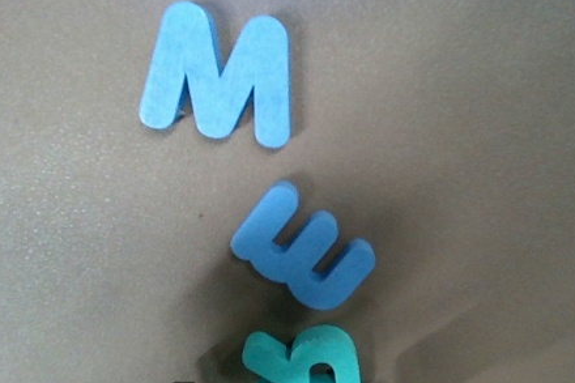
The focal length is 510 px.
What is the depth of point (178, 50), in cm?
12.2
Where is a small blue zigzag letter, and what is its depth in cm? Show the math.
Location: (186, 56)
Edge pixels: (151, 61), (289, 84)
Span in the image = √((289 - 151)² + (84 - 61)²) = 140 px
Physical span ≈ 3.4 cm
Distance = focal length · physical span / span in the image = 510 · 3.4 / 140 = 12.4 cm
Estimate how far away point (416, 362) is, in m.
0.158
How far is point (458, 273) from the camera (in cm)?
14.9
